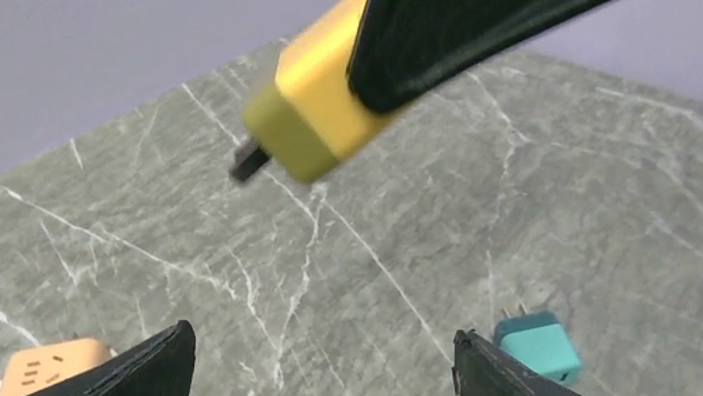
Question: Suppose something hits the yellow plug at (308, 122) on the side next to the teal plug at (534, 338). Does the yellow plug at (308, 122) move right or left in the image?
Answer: left

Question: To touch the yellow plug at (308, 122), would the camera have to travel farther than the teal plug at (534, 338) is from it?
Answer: no

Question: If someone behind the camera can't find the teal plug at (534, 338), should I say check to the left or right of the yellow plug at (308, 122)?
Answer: right

